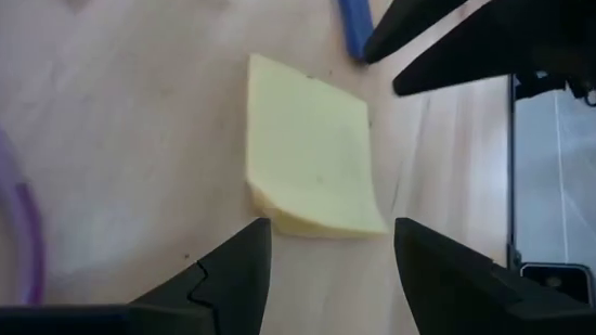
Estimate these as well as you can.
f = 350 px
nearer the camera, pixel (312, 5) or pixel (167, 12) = pixel (167, 12)
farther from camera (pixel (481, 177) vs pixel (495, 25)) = pixel (481, 177)
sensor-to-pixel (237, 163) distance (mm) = 139
